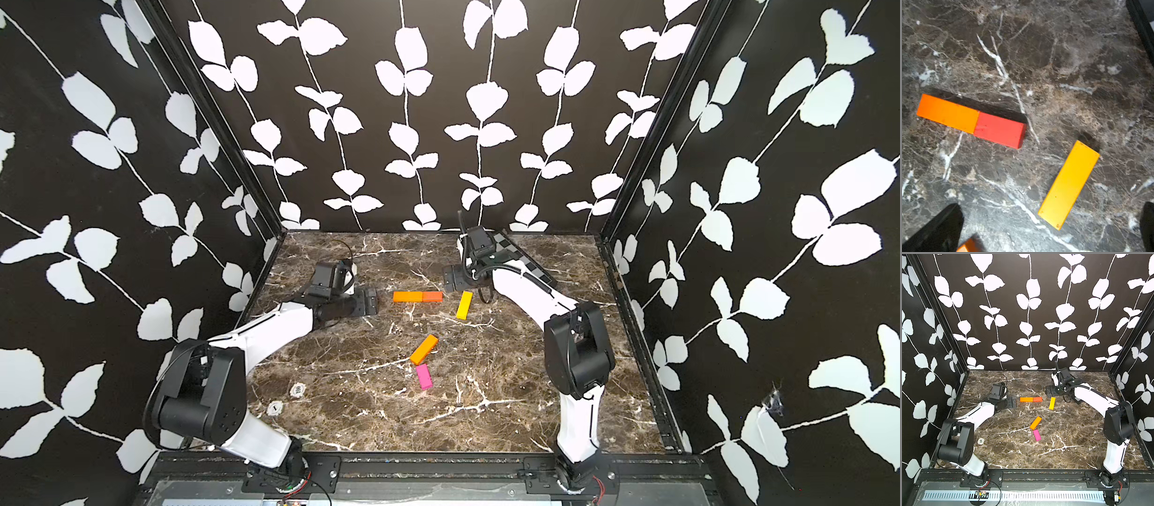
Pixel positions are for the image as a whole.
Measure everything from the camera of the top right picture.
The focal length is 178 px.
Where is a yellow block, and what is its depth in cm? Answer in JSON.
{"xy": [1068, 184], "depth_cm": 20.0}
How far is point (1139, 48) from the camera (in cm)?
22.0
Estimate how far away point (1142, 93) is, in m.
0.213
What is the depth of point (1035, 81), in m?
0.235
